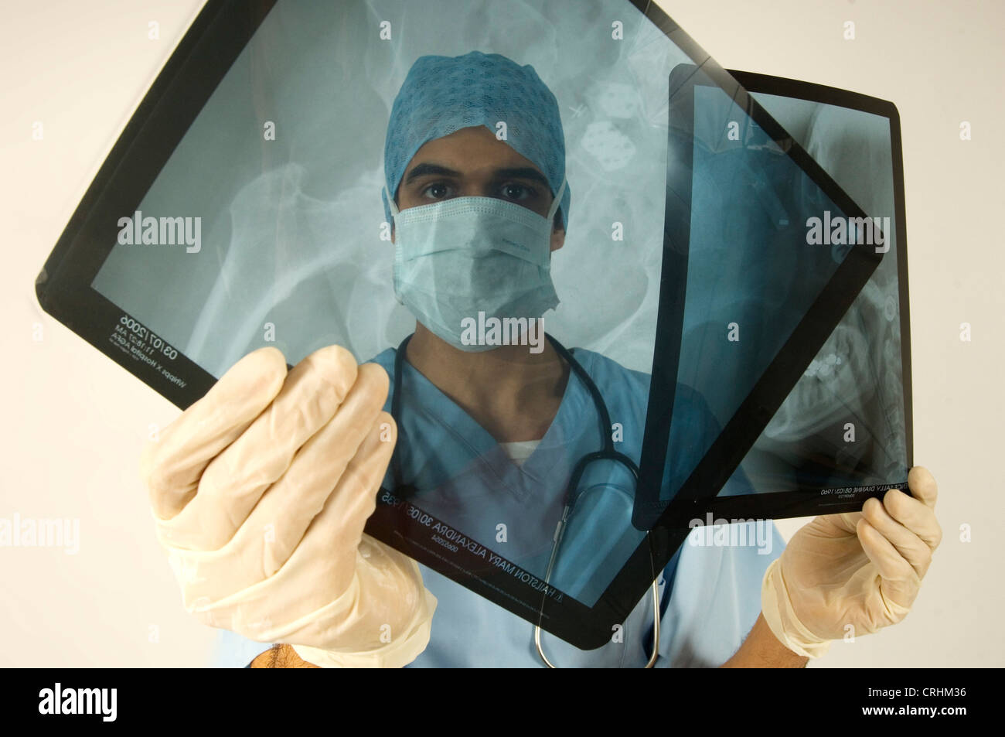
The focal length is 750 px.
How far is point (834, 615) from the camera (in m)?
0.759
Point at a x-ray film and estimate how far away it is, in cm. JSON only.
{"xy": [772, 298], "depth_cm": 69.7}
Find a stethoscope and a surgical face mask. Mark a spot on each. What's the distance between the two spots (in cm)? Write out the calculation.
Stethoscope: pixel (572, 481), depth ≈ 67.2 cm
Surgical face mask: pixel (473, 267), depth ≈ 61.4 cm
Gap across the image ≈ 20.4 cm
Depth gap = 67.2 - 61.4 = 5.8 cm
Distance = √(gap across the image² + depth gap²) = √(20.4² + 5.8²) = 21.2 cm
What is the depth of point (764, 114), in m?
0.682
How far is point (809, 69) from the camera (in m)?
0.882
